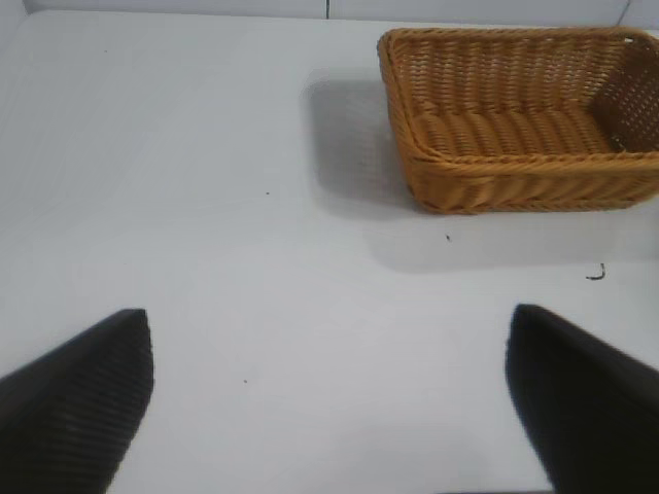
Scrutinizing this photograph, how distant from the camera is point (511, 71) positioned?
543 millimetres

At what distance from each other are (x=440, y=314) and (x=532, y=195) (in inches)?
5.27

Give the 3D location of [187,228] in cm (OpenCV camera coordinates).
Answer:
(-12.7, -0.4, 45.6)

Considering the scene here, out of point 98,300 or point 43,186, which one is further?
point 43,186

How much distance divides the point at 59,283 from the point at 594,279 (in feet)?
1.42

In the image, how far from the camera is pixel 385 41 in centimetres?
49.8

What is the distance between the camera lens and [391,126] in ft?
1.61

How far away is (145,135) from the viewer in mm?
528

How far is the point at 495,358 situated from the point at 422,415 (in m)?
0.07

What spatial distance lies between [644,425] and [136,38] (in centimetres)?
67.3

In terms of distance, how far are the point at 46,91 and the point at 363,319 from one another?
1.374 feet

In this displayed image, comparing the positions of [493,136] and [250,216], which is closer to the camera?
[250,216]

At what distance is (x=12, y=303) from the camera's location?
406mm

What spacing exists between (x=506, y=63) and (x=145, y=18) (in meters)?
0.43

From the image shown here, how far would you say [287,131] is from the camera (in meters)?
0.55

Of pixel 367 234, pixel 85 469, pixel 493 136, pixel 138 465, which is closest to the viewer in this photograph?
pixel 85 469

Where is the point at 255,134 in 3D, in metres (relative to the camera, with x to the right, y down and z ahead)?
(-0.081, -0.100, 0.538)

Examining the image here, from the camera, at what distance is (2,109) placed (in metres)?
0.54

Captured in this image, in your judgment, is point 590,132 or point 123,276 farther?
point 590,132

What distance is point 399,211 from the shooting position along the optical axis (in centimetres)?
48.1

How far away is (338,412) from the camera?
36.6 cm

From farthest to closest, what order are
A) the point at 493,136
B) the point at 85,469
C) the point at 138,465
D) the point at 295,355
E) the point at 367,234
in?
the point at 493,136 > the point at 367,234 > the point at 295,355 > the point at 138,465 > the point at 85,469

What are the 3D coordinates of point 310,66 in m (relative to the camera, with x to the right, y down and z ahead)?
(-0.030, -0.194, 0.619)
